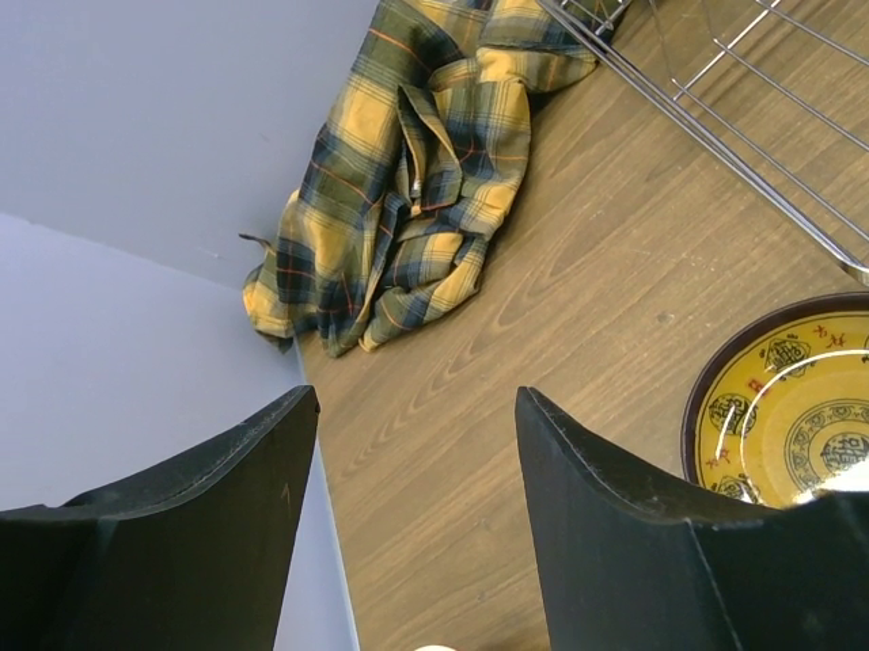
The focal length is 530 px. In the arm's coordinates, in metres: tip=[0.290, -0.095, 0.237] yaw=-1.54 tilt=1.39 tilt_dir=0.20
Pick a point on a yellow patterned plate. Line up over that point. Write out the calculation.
Yellow patterned plate: at (777, 414)
Going straight down, the gripper lands at: (706, 489)
Gap right in the picture ≈ 0.045 m
Gap up in the picture ≈ 0.033 m
Picture right, in the arm's axes = (cos(yaw), sin(yaw)) = (cos(-1.54), sin(-1.54)) = (0.031, -1.000)
Picture up, in the arm's axes = (-sin(yaw), cos(yaw)) = (1.000, 0.031)
Move = gap right * picture right + gap up * picture up = 0.045 * (0.031, -1.000) + 0.033 * (1.000, 0.031) = (0.034, -0.044) m
Target = tip + move = (0.290, -0.095) + (0.034, -0.044) = (0.324, -0.139) m
Length of the move = sqrt(0.034^2 + (-0.044)^2) = 0.056 m
Lined up before the move (within 0.02 m)? 0.056 >= 0.02, so no
